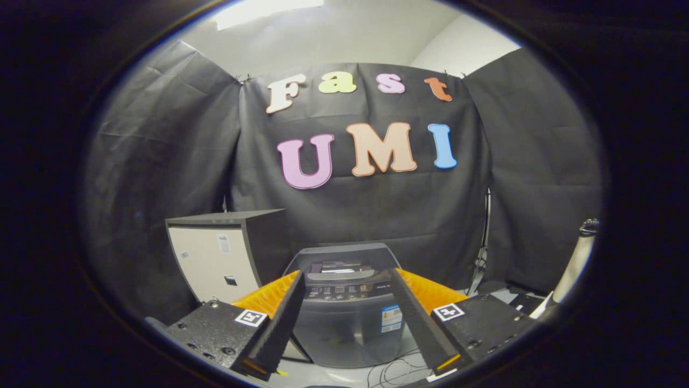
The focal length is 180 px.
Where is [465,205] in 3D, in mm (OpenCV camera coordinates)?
(677, 30, 857)

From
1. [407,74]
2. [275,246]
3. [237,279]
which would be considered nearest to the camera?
[237,279]

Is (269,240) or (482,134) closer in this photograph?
(269,240)

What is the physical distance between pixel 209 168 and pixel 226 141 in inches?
8.60

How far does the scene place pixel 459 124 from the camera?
818 millimetres

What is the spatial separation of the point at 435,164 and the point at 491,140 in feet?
1.690

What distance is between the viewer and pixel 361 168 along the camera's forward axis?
32.17 inches

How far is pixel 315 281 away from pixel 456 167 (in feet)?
3.065

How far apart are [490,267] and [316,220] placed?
1222 millimetres

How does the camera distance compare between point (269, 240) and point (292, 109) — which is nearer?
point (269, 240)

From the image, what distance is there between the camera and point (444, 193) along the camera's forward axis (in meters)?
0.853

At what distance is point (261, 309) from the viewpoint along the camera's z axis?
0.242ft

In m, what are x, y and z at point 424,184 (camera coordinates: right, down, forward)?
(0.396, -0.098, 0.851)

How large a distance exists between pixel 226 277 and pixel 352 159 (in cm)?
75.1

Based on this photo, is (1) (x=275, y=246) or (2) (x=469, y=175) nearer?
(1) (x=275, y=246)

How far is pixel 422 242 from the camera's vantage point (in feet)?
2.862

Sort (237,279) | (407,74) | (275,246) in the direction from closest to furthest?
(237,279) → (275,246) → (407,74)

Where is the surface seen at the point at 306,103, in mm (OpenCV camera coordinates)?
(-230, -604, 801)

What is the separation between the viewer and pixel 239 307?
63mm

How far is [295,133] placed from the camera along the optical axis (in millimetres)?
812

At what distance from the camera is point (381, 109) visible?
2.619 ft

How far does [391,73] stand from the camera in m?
0.798

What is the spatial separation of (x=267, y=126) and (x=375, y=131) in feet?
1.935
